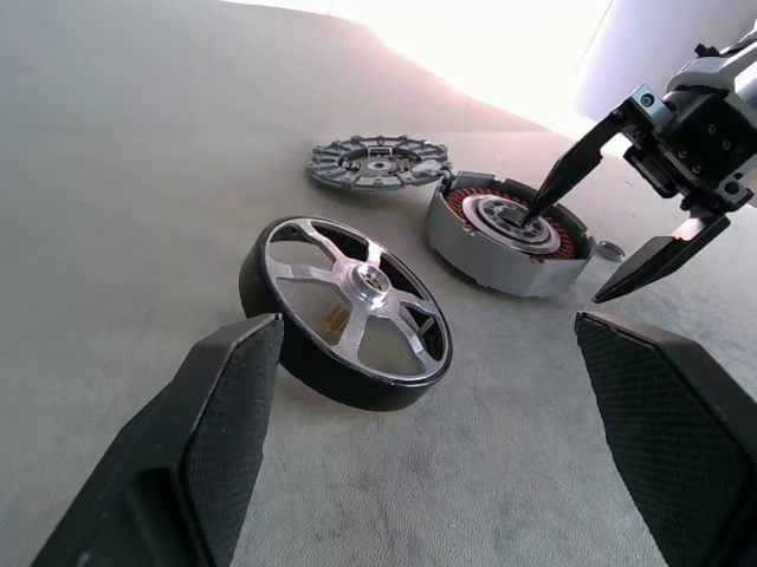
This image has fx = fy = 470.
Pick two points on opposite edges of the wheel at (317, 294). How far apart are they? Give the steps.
Actual size ≈ 7.6 cm
Edge pixels: (256, 245), (432, 386)
Size in pixels = sqrt((432 - 256)^2 + (386 - 245)^2) = 226 px
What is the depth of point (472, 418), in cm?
17.1
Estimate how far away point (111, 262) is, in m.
0.17
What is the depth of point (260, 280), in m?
0.15
